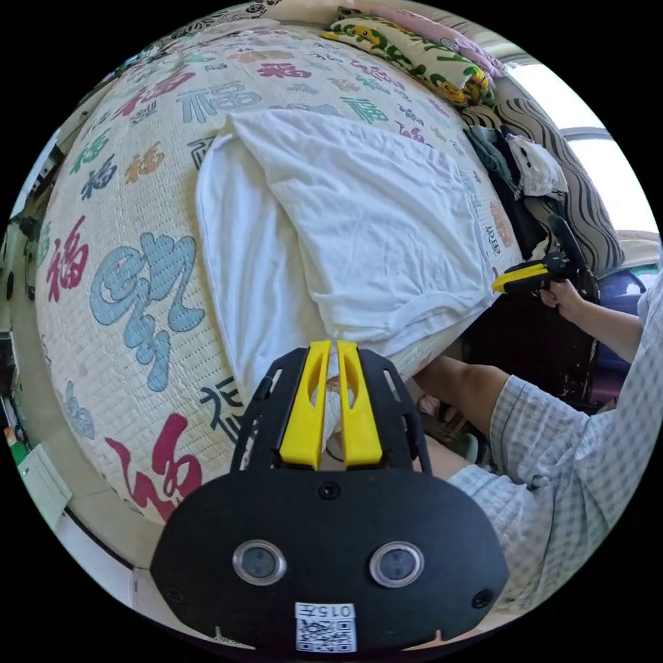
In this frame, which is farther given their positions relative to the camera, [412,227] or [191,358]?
[412,227]

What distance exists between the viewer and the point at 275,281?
181 millimetres

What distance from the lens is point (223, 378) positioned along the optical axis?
0.168m

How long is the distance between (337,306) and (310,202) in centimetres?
12.7

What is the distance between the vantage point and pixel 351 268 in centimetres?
21.2

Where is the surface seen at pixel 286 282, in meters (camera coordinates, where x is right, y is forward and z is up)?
(-0.048, 0.187, 0.057)

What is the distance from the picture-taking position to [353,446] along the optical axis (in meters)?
0.063

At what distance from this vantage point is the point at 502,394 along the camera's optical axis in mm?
324

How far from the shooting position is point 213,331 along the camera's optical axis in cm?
16.4

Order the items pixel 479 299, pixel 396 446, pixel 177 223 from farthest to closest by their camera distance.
pixel 479 299 → pixel 177 223 → pixel 396 446

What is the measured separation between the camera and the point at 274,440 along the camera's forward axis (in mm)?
64

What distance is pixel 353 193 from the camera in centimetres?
21.3

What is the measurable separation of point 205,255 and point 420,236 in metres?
0.284

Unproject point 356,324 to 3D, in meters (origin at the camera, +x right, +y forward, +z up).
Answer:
(0.023, 0.200, 0.015)

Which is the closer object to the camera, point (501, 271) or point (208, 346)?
point (208, 346)

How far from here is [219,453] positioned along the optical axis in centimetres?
16.2

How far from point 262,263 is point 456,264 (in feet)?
1.027

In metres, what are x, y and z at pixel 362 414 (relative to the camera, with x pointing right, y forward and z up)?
(0.012, 0.075, -0.031)

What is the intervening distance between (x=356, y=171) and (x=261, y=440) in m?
0.316

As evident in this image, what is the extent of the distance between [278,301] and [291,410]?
13.2 cm

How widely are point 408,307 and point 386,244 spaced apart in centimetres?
9.0

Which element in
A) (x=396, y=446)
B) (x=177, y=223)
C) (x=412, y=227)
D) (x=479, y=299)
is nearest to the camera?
(x=396, y=446)

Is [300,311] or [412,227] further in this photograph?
[412,227]
